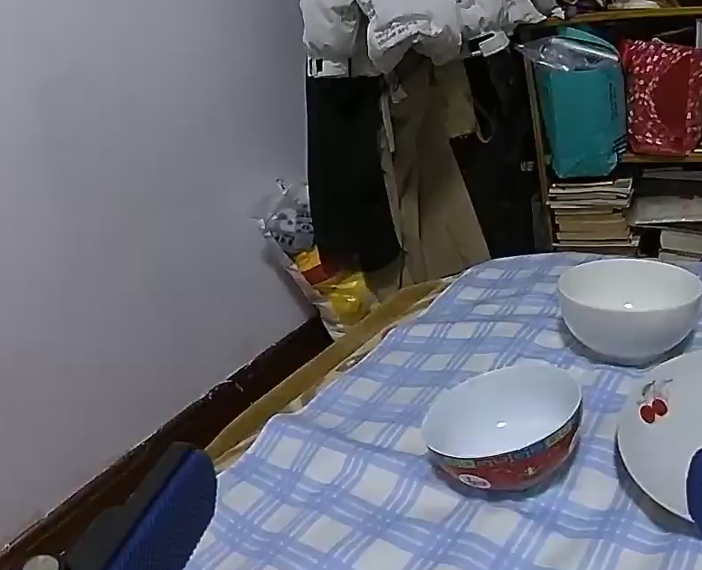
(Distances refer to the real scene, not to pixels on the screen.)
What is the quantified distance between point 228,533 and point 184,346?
910 mm

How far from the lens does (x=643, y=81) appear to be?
3.290 ft

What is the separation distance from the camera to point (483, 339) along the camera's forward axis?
1.782 ft

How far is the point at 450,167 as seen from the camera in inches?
48.76

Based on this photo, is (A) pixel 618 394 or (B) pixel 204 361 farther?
(B) pixel 204 361

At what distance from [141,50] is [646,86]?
1.087 meters

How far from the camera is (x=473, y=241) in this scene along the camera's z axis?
1281mm

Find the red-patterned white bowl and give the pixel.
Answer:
[504, 441]

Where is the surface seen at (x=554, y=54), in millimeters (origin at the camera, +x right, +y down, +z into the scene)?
(411, -487, 1042)

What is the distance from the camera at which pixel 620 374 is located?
428 millimetres

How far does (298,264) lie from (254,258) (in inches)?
5.25

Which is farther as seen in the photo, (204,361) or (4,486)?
(204,361)

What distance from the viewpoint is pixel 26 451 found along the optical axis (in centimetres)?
96.9

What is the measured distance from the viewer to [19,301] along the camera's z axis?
0.960 meters

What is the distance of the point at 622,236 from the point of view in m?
1.155

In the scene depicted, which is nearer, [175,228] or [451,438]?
[451,438]

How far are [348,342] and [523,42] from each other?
0.797 metres

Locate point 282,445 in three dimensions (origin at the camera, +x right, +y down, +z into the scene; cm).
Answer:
(-6.2, 13.8, 47.2)
